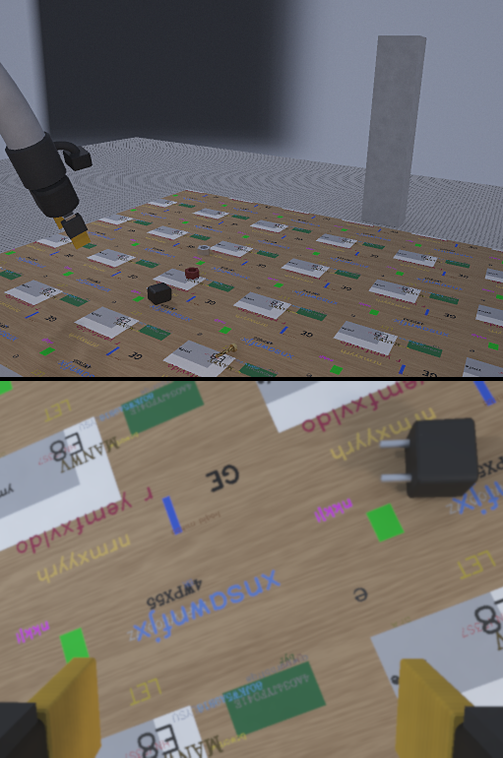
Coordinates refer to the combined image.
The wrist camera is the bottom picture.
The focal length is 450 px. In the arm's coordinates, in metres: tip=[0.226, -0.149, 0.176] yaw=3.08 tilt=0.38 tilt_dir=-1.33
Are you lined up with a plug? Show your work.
Plug: pixel (437, 458)
Spot straight below the gripper: (273, 680)
Error right in the image ≈ 0.082 m
Error up in the image ≈ 0.108 m
Image right, in the arm's axes = (cos(yaw), sin(yaw)) = (cos(3.08), sin(3.08)) = (-0.998, 0.062)
Image up, in the arm's axes = (-sin(yaw), cos(yaw)) = (-0.062, -0.998)
Move = error right × image right + error up × image up = 0.082 × (-0.998, 0.062) + 0.108 × (-0.062, -0.998) = (-0.089, -0.103) m
Target = tip + move = (0.226, -0.149) + (-0.089, -0.103) = (0.137, -0.252) m
Distance to move = √((-0.089)² + (-0.103)²) = 0.136 m
Lined up (within 0.02 m)? 0.136 ≥ 0.02, so no
